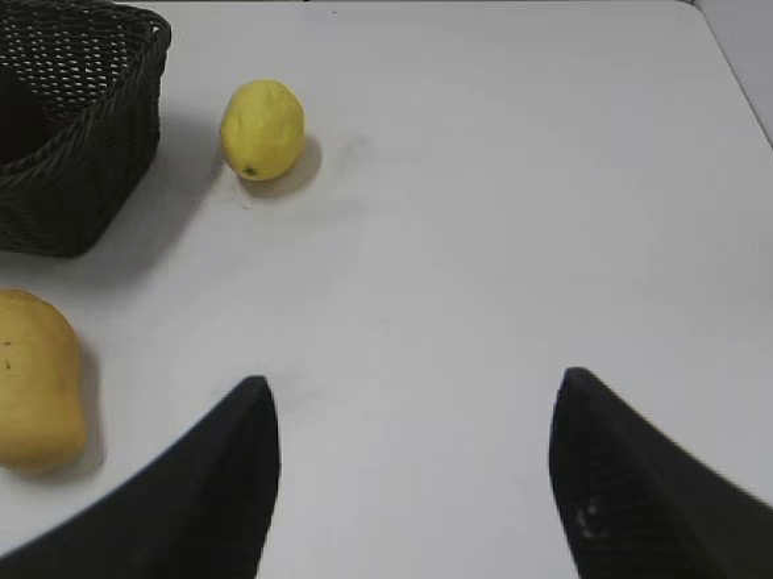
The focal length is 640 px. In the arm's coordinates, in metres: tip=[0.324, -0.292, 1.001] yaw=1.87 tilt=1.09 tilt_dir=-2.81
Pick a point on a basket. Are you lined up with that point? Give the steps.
Basket: pixel (79, 184)
Where the gripper would land if lowered vertically: below the picture
Error right in the picture ~ -0.206 m
Error up in the picture ~ 0.241 m
Picture right, in the arm's axes = (cos(yaw), sin(yaw)) = (cos(1.87), sin(1.87)) = (-0.295, 0.956)
Picture up, in the arm's axes = (-sin(yaw), cos(yaw)) = (-0.956, -0.295)
Move = error right * picture right + error up * picture up = -0.206 * (-0.295, 0.956) + 0.241 * (-0.956, -0.295) = (-0.170, -0.268) m
Target = tip + move = (0.324, -0.292) + (-0.170, -0.268) = (0.154, -0.560) m
Length of the move = sqrt((-0.170)**2 + (-0.268)**2) = 0.317 m
Lined up (within 0.02 m)? 0.317 >= 0.02, so no
